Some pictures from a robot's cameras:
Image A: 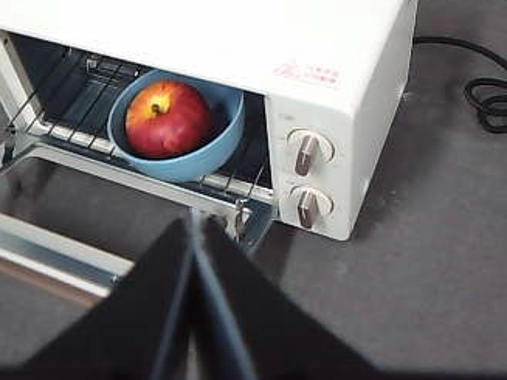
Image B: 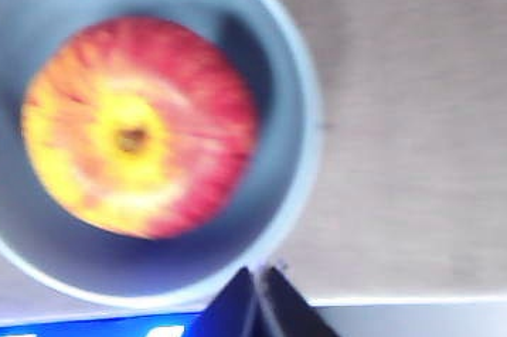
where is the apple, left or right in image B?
Left
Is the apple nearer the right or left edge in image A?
Left
